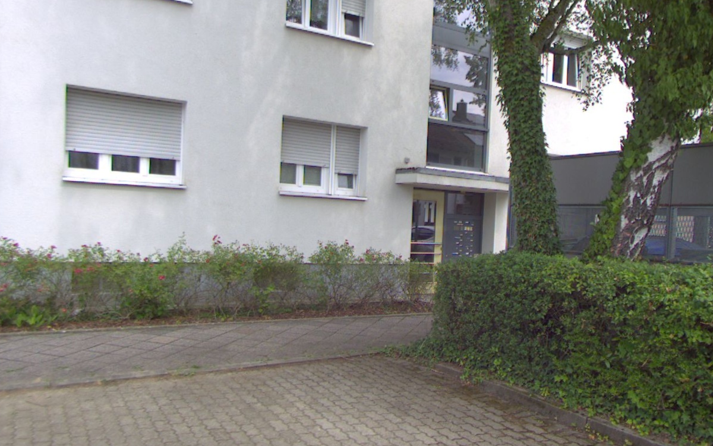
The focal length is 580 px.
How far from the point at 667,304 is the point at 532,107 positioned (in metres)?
2.68

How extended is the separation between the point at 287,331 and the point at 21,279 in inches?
139

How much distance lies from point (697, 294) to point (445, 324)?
277 cm

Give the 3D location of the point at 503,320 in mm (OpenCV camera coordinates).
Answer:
(1379, 882, 5426)

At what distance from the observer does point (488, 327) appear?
19.7 ft

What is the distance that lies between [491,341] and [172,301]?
220 inches

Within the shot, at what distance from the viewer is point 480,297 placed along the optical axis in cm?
572

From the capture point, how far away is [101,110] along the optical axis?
9097mm

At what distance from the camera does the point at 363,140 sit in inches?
438

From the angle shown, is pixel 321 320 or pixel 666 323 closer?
pixel 666 323

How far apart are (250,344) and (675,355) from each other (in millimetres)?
4478

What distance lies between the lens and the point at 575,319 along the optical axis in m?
4.75

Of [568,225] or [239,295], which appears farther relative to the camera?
[239,295]

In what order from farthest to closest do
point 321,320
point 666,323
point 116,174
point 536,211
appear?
point 116,174 > point 321,320 > point 536,211 > point 666,323

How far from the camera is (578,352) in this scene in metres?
4.83

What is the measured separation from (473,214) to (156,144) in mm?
7001

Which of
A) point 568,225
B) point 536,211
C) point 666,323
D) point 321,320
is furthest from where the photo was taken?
point 321,320

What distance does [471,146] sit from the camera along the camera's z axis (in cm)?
1289

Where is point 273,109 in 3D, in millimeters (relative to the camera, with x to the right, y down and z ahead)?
(-1430, -1875, 10205)

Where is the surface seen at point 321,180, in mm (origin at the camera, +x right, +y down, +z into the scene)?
(-667, -768, 11042)

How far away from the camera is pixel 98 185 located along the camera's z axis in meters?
8.84

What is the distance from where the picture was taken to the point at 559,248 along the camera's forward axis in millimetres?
6843

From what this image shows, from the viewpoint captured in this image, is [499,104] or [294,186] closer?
[499,104]
